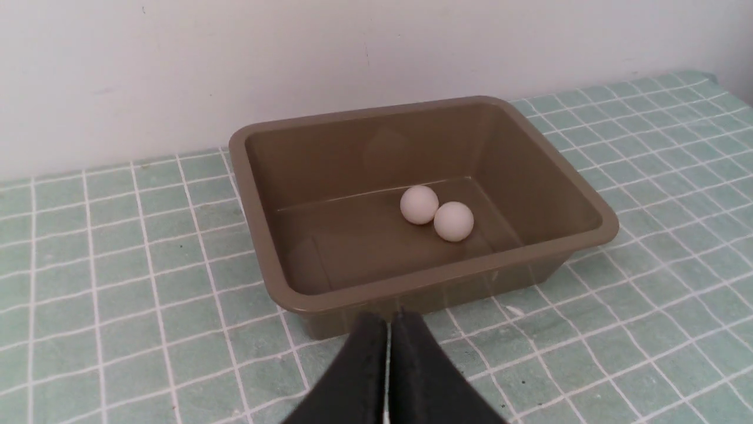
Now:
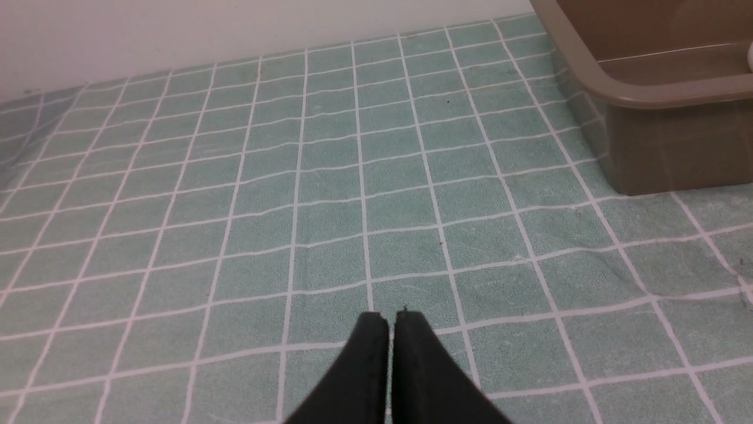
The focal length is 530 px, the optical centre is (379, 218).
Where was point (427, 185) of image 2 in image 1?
[161, 345]
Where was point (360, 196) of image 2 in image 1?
[98, 365]
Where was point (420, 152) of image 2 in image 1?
[155, 307]
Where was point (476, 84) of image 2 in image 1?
[206, 226]
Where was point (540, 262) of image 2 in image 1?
[252, 415]
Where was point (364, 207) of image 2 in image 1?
[102, 377]
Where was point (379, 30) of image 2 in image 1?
[112, 158]
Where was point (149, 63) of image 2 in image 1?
out of view
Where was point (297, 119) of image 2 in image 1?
[27, 272]
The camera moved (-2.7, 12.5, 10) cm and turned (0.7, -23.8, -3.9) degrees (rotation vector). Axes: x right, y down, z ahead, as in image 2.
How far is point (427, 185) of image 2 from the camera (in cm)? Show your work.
Same point in image 1: (161, 345)
Lens distortion: small
With the camera's turn undone = (161, 345) rotated by (-0.7, 23.8, 3.9) degrees = (384, 335)
Parallax in y = 335 - 185 = 150 px
Pixels from centre = 335 - 218 = 117 px
Depth = (focal length · move down - pixels from centre · move ahead) / parallax = (530 · 12.5 - 117 · 10) / 150 = (6625 - 1170) / 150 = 5455 / 150 = 36.4 cm
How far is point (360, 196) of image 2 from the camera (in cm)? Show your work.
Same point in image 1: (98, 365)
Lens distortion: small
With the camera's turn undone = (98, 365) rotated by (-0.7, 23.8, 3.9) degrees = (332, 344)
Parallax in y = 344 - 196 = 148 px
Pixels from centre = 344 - 218 = 126 px
Depth = (focal length · move down - pixels from centre · move ahead) / parallax = (530 · 12.5 - 126 · 10) / 148 = (6625 - 1260) / 148 = 5365 / 148 = 36.2 cm
